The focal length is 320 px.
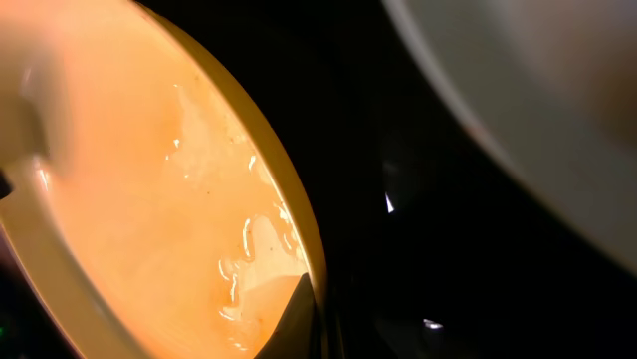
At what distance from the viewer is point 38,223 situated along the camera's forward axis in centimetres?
16.6

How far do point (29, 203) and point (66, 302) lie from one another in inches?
2.19

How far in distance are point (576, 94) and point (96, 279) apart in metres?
0.214

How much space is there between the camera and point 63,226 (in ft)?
0.552

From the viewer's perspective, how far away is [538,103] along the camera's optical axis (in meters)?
0.062

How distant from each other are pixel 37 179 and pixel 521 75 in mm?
204

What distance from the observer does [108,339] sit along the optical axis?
173 millimetres

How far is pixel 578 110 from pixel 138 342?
20.4cm

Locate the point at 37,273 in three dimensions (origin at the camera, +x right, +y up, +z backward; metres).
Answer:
(-0.145, -0.050, -0.166)

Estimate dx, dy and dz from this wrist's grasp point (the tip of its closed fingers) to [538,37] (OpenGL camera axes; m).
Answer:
(0.042, 0.061, 0.035)

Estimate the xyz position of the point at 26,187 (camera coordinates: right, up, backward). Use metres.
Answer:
(-0.144, -0.005, -0.160)

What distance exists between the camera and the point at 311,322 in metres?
0.066

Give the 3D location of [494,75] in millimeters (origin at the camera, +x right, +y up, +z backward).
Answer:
(36, 21, -65)

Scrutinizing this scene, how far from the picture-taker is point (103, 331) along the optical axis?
174 mm

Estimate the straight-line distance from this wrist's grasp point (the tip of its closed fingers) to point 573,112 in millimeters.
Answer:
76

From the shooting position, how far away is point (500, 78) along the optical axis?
2.55 inches

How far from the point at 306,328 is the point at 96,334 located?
16.9cm

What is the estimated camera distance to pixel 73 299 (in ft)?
0.568

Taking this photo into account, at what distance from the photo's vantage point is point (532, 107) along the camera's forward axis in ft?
0.207
